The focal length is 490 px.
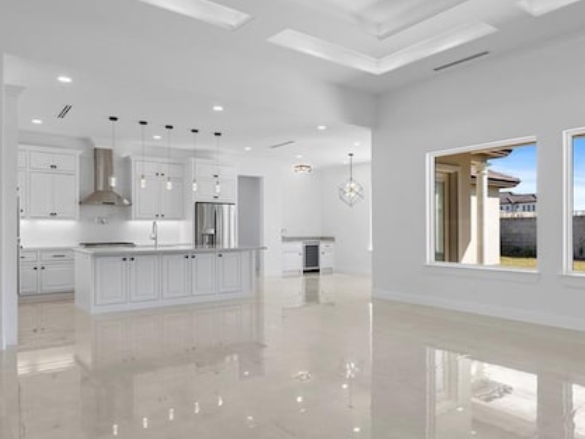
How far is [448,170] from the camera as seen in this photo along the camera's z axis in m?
6.93

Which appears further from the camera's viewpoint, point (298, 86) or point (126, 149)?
point (126, 149)

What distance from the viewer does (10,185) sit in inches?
202

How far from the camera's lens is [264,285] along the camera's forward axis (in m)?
9.70

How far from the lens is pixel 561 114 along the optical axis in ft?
17.7

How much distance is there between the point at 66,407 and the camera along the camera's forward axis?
10.6 feet

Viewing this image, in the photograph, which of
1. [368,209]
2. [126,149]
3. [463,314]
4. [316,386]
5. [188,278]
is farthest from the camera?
[368,209]

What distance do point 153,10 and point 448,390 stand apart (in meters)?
4.38

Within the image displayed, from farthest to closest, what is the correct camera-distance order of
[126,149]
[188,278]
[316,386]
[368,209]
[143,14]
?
[368,209] → [126,149] → [188,278] → [143,14] → [316,386]

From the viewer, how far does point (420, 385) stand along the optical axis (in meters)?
3.49

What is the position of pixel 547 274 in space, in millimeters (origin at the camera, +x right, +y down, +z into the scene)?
(3006, 643, 5498)

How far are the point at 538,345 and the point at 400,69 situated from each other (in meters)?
3.89

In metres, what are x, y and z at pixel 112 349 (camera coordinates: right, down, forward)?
(-1.66, 1.22, 4.71)

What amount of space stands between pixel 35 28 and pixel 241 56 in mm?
2215

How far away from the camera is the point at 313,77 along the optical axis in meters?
6.91

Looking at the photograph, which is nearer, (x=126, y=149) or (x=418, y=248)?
(x=418, y=248)

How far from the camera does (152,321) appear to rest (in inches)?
237

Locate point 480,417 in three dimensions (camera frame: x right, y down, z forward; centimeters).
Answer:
(114, 120, 287)

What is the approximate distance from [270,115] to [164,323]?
326 cm

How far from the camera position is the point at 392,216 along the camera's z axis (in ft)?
24.8

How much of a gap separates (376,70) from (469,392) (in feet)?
15.3

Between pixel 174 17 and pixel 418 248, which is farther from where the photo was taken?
pixel 418 248

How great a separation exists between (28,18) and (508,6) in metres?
4.74
